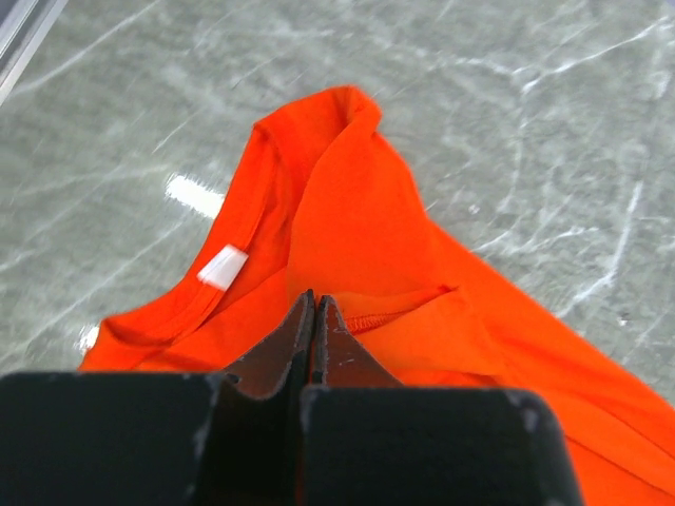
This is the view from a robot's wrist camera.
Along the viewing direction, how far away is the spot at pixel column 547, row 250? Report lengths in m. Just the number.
0.350
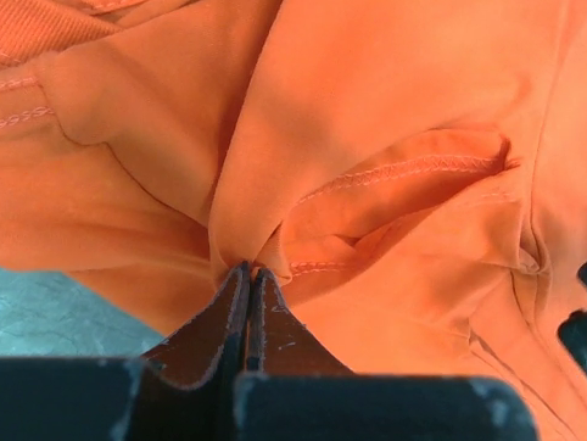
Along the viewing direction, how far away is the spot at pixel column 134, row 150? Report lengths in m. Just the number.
0.146
